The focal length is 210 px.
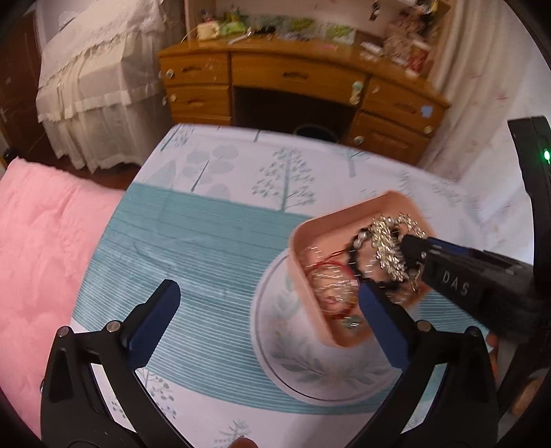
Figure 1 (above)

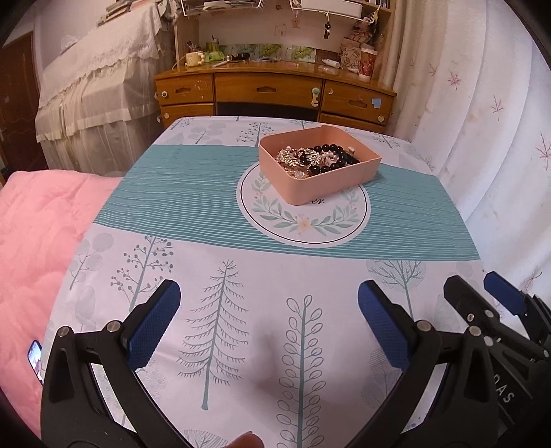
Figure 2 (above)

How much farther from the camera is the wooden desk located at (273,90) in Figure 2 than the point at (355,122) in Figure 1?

11.7 cm

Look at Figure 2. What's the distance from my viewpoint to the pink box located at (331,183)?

29.1 cm

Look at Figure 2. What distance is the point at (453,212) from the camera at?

30.4 cm

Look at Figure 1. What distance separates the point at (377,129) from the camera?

69.6 cm

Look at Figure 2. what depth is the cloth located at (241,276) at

22.0 cm

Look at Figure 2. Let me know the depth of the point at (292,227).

26.7 cm

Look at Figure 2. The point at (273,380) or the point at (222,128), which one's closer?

the point at (273,380)

